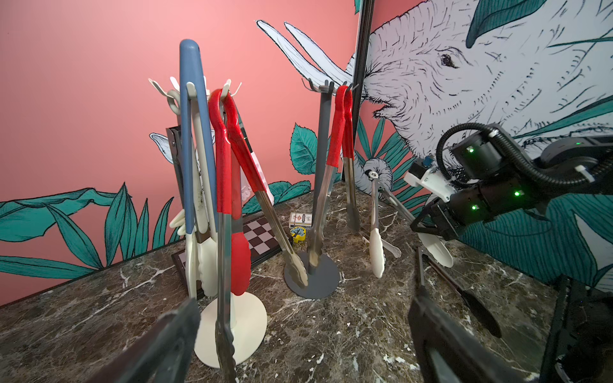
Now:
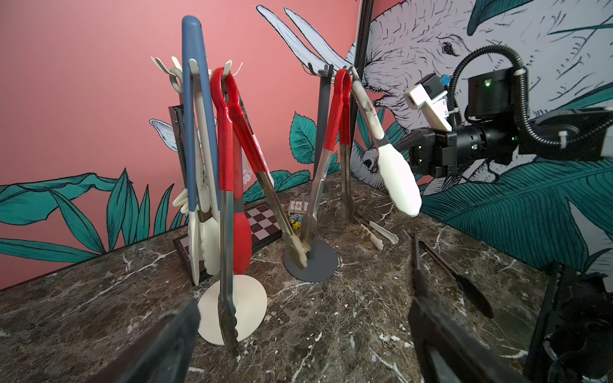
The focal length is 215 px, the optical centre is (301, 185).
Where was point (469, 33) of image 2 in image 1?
[468, 46]
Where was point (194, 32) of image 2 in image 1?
[192, 55]
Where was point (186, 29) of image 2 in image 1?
[184, 53]
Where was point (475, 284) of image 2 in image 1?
[481, 300]
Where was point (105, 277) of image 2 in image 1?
[101, 295]
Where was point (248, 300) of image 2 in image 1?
[247, 318]
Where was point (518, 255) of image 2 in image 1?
[524, 268]
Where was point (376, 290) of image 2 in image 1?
[380, 308]
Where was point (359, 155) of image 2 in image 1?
[360, 165]
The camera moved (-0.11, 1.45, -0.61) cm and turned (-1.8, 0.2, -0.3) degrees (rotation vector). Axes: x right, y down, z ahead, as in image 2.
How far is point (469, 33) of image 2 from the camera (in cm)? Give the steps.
Same point in image 1: (468, 46)
Lens distortion: small, but non-square pixels can throw off triangulation
Estimated depth ≈ 59.5 cm
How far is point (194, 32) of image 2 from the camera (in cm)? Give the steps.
Same point in image 1: (192, 55)
Lens distortion: small, but non-square pixels can throw off triangulation
Estimated depth ≈ 19.3 cm
